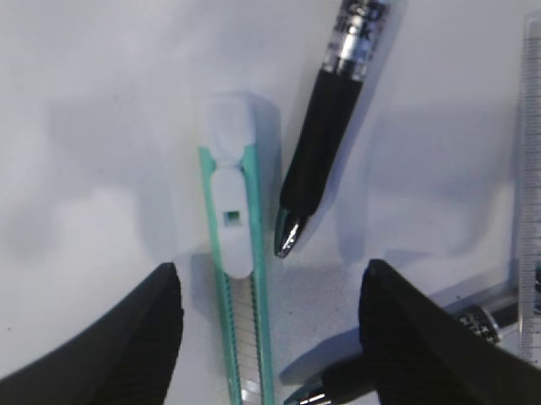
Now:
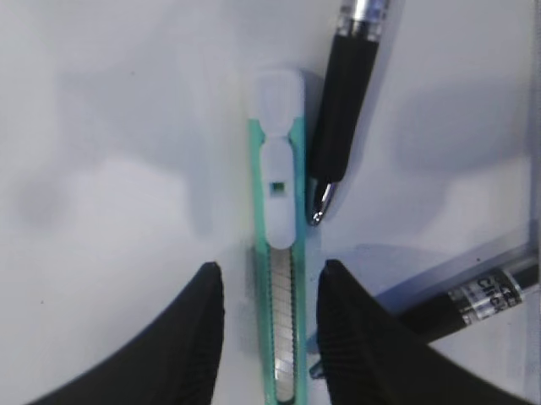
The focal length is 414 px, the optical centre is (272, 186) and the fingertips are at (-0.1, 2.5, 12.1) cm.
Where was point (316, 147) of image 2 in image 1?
[291, 179]
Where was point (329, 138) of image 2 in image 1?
[305, 171]
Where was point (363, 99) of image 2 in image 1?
[344, 134]
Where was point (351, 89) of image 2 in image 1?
[332, 124]
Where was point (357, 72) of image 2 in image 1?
[340, 108]
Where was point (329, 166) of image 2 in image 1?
[302, 198]
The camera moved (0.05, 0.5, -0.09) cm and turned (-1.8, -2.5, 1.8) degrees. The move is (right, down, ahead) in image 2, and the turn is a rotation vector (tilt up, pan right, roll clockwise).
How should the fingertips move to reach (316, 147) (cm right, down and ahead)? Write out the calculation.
Match in image 1: (291, 179)
Lens distortion: small
Without the rotation = (291, 179) rotated by (1.8, 2.5, -1.8) degrees = (309, 165)
Disparity in y = 165 - 147 = 18 px
Pixels from centre = 165 - 186 = -21 px
Depth = (focal length * move down - pixels from centre * move ahead) / disparity = (414 * 0.5 - (-21) * (-0.09)) / 18 = (207 - 1.89) / 18 = 205.11 / 18 = 11.4 cm
Right of the camera = (x - centre x) * depth / focal length = (316 - 272) * 11.4 / 414 = 1.2 cm
Down from the camera = (y - centre y) * depth / focal length = (147 - 186) * 11.4 / 414 = -1.1 cm
From the fingertips = (right, down, depth) - fingertips = (1.2, -1.1, 11.4) - (-0.1, 2.5, 12.1) = (1.3, -3.6, -0.7) cm
Is that point where the fingertips would close? no
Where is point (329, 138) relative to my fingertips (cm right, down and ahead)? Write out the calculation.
Match in image 1: (305, 171)
Lens distortion: small
Without the rotation = (305, 171) rotated by (1.8, 2.5, -1.8) degrees = (323, 157)
Disparity in y = 157 - 138 = 19 px
Pixels from centre = 157 - 186 = -29 px
Depth = (focal length * move down - pixels from centre * move ahead) / disparity = (414 * 0.5 - (-29) * (-0.09)) / 19 = (207 - 2.61) / 19 = 204.39 / 19 = 10.8 cm
Right of the camera = (x - centre x) * depth / focal length = (329 - 272) * 10.8 / 414 = 1.5 cm
Down from the camera = (y - centre y) * depth / focal length = (138 - 186) * 10.8 / 414 = -1.3 cm
From the fingertips = (right, down, depth) - fingertips = (1.5, -1.3, 10.8) - (-0.1, 2.5, 12.1) = (1.6, -3.8, -1.3) cm
Is that point where the fingertips would close? no
